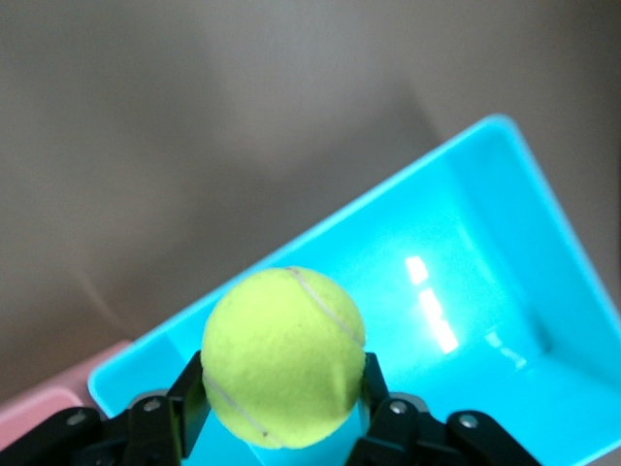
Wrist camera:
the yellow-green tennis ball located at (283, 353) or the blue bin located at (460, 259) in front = yellow-green tennis ball
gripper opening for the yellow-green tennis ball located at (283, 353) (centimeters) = 5.9
